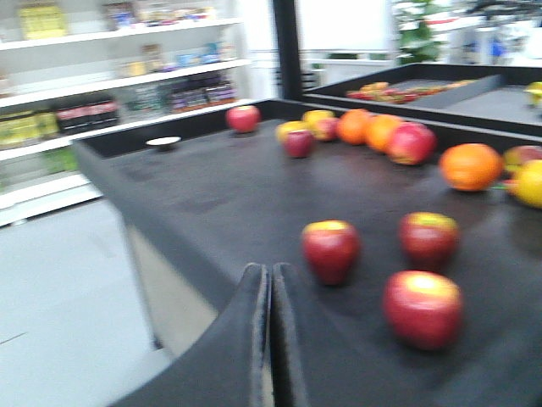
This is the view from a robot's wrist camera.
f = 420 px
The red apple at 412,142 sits 92.9 centimetres from the camera.
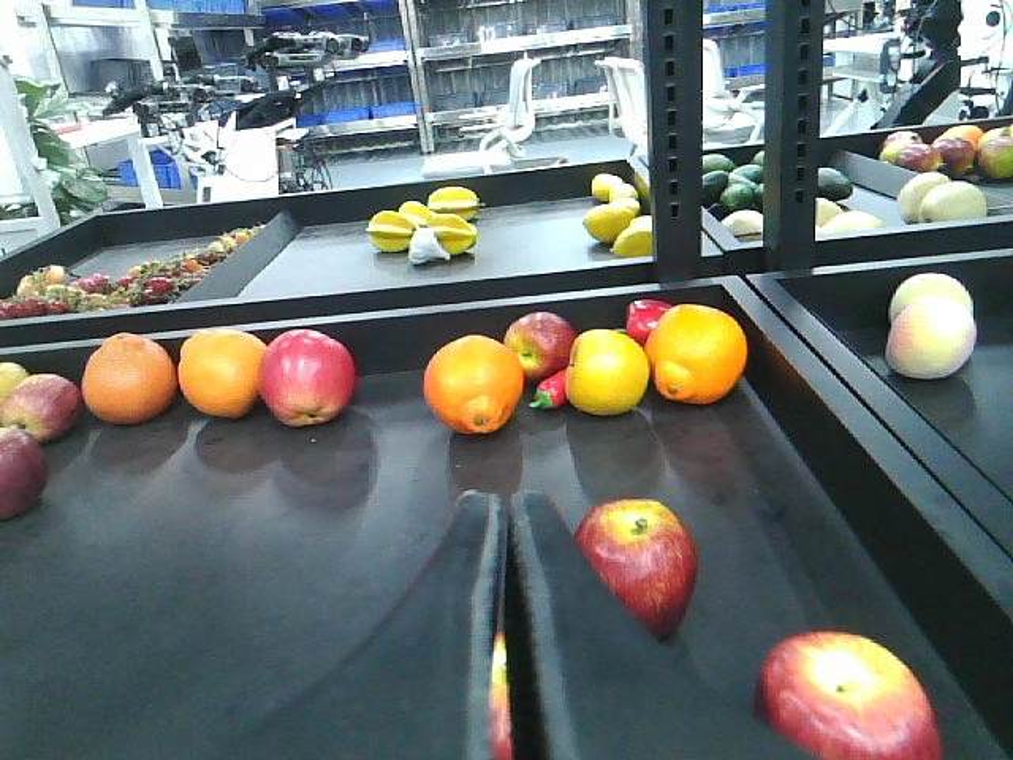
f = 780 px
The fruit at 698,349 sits 71.2 centimetres from the camera.
